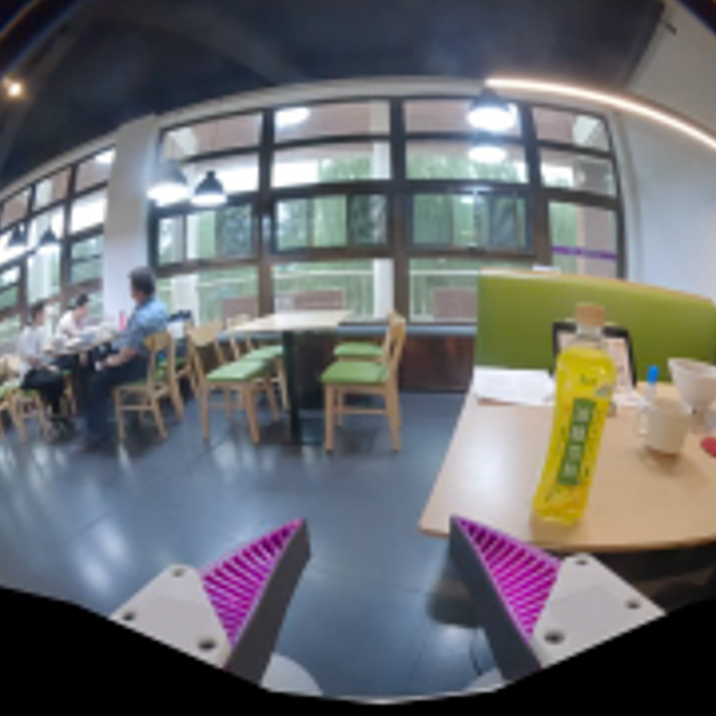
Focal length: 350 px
the spot at <407, 105> distance to camera (m) = 2.83
tall yellow-green bottle (x, y) = <578, 431>
